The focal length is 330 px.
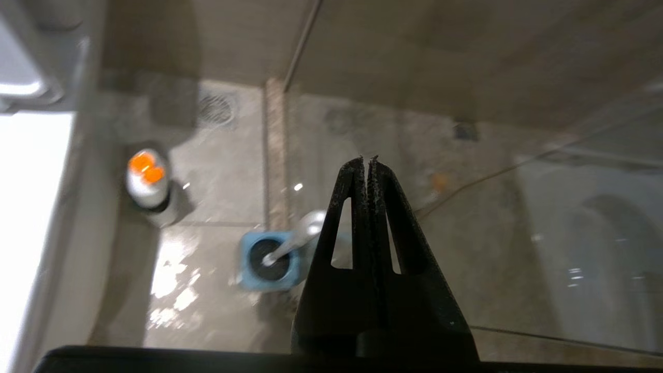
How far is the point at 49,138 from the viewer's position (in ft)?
1.067

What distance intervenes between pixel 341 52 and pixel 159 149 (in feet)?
1.506

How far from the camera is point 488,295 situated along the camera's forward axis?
921 mm

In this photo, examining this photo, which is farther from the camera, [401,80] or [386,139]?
[386,139]

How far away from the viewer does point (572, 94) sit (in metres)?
0.966

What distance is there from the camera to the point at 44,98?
1.038 ft

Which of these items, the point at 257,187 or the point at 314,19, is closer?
the point at 314,19

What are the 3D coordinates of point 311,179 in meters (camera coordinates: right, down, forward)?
(-0.043, -0.022, 0.838)

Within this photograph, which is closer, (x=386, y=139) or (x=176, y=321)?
(x=176, y=321)

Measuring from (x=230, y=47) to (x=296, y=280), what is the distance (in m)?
0.520

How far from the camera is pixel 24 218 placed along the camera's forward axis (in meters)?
0.305

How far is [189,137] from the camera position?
78.1cm

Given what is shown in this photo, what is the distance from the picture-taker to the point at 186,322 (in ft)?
2.217

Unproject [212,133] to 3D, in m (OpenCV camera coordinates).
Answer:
(-0.279, -0.131, 0.803)

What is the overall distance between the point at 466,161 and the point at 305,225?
81.8 cm

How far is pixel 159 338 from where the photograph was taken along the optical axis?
653 millimetres

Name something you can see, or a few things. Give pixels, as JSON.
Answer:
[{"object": "brush", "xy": [298, 239]}]

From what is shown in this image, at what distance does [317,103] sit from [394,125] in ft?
0.808
